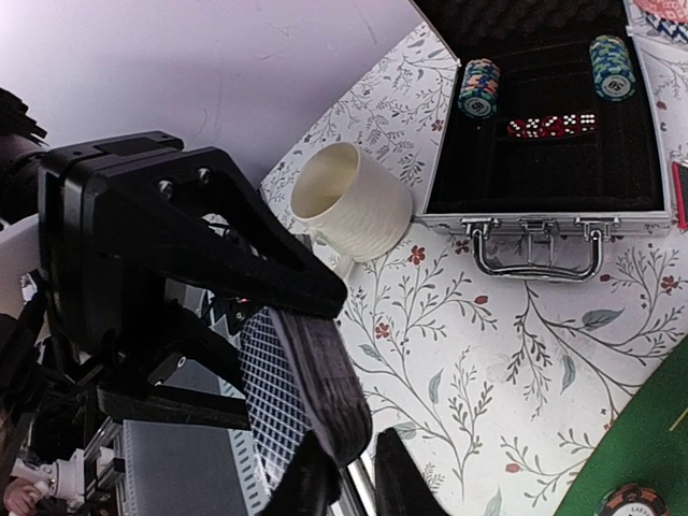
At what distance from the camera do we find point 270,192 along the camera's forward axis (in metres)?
0.578

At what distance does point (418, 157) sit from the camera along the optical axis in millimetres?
393

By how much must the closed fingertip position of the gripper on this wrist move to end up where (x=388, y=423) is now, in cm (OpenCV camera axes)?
(3.4, 8.7, 18.9)

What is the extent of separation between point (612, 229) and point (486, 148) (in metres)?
0.145

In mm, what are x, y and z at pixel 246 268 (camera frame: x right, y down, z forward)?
(-27, 3, 96)

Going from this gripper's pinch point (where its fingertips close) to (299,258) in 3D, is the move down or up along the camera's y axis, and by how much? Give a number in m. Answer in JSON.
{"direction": "up", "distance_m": 0.051}

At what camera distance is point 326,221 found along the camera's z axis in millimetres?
320

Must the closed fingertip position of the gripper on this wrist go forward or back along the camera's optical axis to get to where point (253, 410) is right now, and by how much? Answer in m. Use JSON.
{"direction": "forward", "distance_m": 0.022}

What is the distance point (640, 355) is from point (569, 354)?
0.170 ft

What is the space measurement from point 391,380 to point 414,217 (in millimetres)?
159

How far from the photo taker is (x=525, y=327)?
9.65 inches

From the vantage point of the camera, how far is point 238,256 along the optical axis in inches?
3.80

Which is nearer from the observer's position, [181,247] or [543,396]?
[181,247]

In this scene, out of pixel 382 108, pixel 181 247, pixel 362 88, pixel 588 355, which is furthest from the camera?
pixel 362 88

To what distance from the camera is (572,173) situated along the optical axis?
0.832 ft

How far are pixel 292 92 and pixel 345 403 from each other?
2.028ft

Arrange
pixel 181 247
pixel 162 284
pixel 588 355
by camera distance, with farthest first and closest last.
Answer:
1. pixel 588 355
2. pixel 162 284
3. pixel 181 247

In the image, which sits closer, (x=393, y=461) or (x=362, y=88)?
(x=393, y=461)

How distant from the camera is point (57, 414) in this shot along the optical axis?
2.534 m

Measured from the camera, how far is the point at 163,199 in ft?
0.301

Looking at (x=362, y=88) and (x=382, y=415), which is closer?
(x=382, y=415)

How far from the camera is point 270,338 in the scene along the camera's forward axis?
0.109m

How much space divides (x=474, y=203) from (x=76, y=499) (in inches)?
40.86

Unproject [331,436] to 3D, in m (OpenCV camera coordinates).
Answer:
(-0.003, 0.043, 0.080)

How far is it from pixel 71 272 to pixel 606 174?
0.322 meters

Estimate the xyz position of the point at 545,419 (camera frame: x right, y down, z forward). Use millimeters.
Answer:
(135, 111, 206)

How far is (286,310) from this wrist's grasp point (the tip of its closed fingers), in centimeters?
4.2
